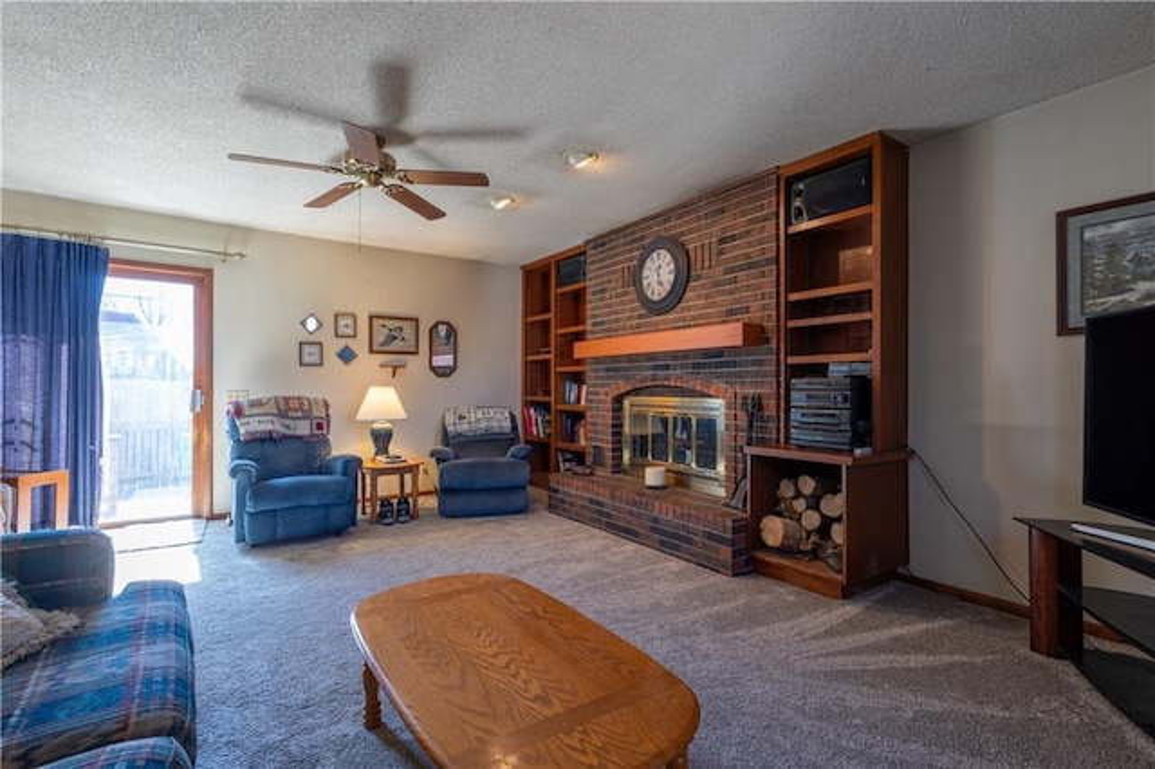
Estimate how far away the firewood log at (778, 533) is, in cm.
306.8
